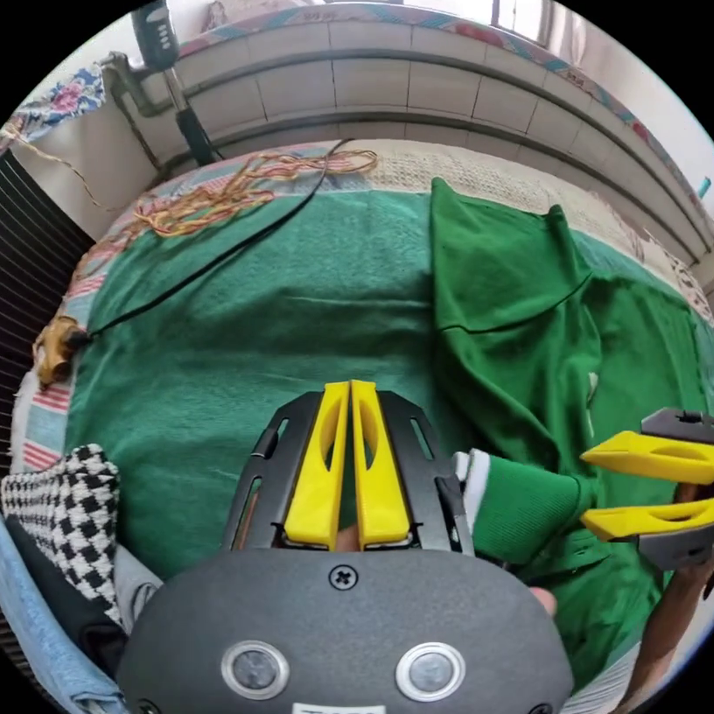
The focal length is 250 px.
The depth at the spot at column 185, row 251 is 0.37 m.
Measured point to point, the spot at column 377, row 347 and the spot at column 418, row 324 are 0.06 m apart.
The distance from the camera to the spot at column 237, row 385 is 0.31 m.
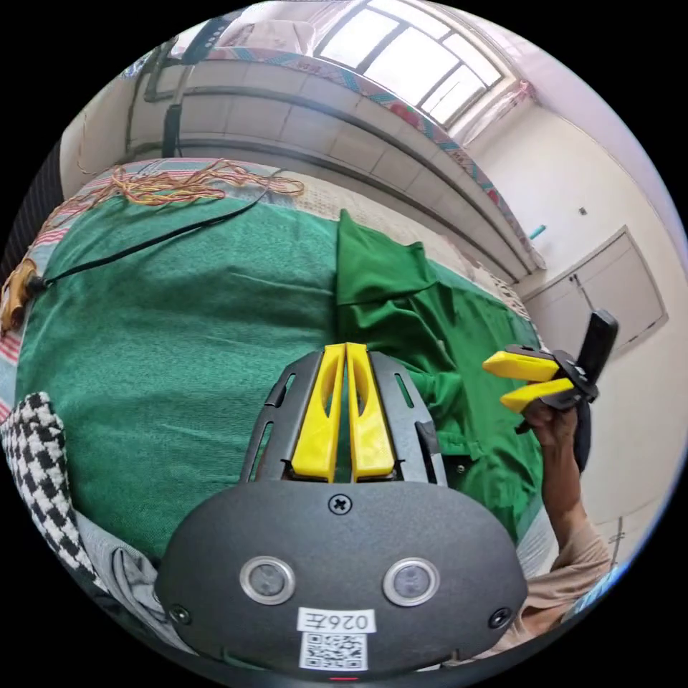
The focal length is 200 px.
The depth at the spot at column 239, row 431 is 0.24 m.
Measured point to point, the spot at column 239, row 431 and the spot at column 261, row 218 are 0.42 m apart.
The distance from the camera to the spot at column 191, row 382 is 0.23 m.
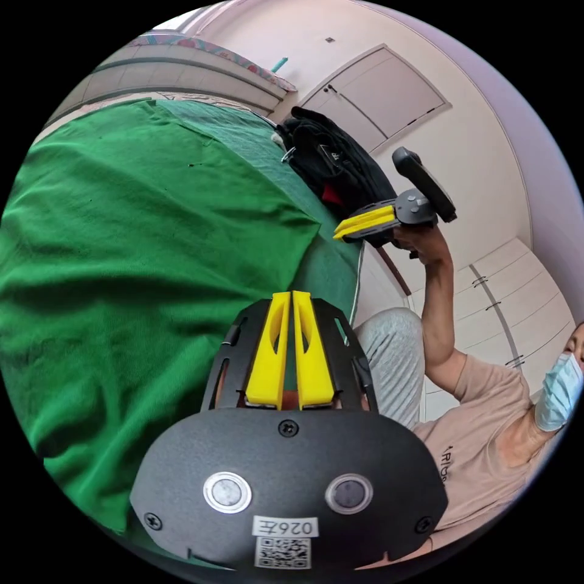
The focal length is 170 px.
The depth at the spot at column 177, row 285 is 0.21 m.
Measured point to point, the spot at column 185, row 367 and the spot at column 154, row 233 are 0.20 m apart.
The distance from the camera to the spot at column 210, row 297 is 0.24 m.
